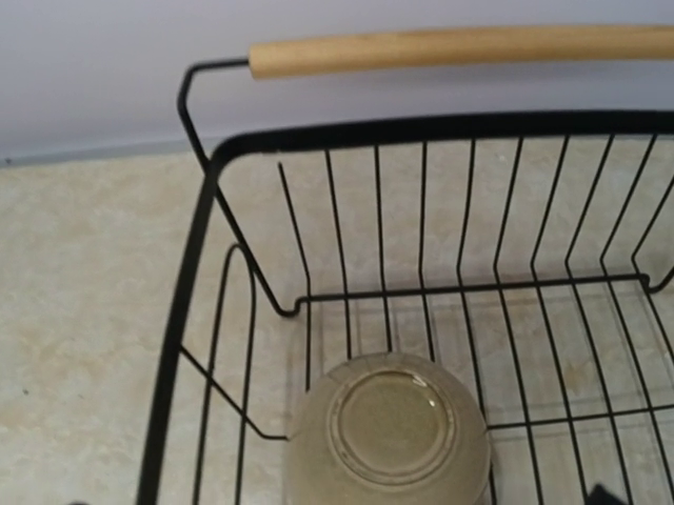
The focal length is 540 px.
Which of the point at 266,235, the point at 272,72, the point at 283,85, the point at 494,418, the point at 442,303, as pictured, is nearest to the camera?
the point at 272,72

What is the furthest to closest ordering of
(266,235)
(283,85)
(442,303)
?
(283,85)
(266,235)
(442,303)

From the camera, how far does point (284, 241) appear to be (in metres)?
0.43

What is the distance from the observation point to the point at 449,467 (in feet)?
0.77

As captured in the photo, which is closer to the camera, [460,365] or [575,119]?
[575,119]

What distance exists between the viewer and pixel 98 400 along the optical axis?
35.7 cm

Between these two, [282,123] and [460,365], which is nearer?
[460,365]

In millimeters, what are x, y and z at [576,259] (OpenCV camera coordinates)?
(188, 5, 390)

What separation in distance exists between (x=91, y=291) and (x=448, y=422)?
30.9 centimetres

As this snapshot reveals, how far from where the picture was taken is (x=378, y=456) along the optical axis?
0.24 metres

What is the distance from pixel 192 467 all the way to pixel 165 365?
0.514ft

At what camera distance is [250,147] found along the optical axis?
27.2cm

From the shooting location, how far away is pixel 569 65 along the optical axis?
0.45 m

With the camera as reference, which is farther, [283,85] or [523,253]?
[283,85]

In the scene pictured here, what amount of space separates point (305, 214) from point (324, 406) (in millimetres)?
217

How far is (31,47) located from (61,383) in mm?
317

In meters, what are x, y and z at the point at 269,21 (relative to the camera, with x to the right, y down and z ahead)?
(-0.053, -0.197, 0.435)

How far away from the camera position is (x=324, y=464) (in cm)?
24.2

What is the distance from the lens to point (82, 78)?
0.48 meters

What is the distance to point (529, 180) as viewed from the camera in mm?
444

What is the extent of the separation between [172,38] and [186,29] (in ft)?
0.06

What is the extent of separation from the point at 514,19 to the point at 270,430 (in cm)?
37.8

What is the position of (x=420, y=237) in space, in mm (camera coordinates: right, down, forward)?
(58, -10, 346)
